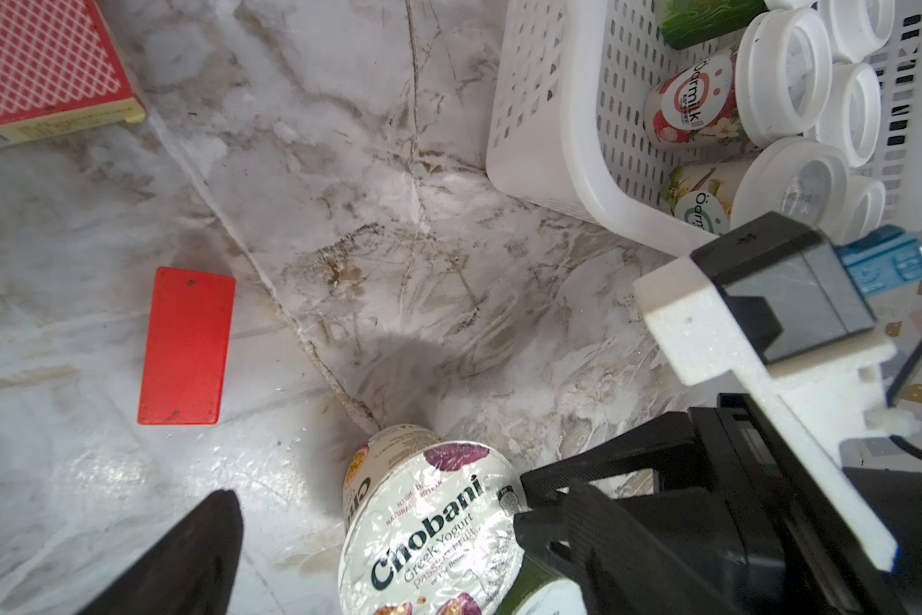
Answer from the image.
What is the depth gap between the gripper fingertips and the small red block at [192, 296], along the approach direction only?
About 6.7 cm
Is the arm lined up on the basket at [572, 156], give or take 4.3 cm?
No
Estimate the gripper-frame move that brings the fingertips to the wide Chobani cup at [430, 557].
Right 1.1 cm; down 7.9 cm; forward 3.4 cm
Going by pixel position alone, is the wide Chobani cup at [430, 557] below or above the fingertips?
Below
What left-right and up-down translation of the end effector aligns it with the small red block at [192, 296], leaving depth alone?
Left 8.2 cm; up 2.1 cm
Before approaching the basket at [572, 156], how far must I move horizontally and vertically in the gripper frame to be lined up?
Right 5.6 cm; up 6.9 cm
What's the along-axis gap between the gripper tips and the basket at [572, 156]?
About 6.8 cm
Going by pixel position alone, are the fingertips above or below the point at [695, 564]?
Above
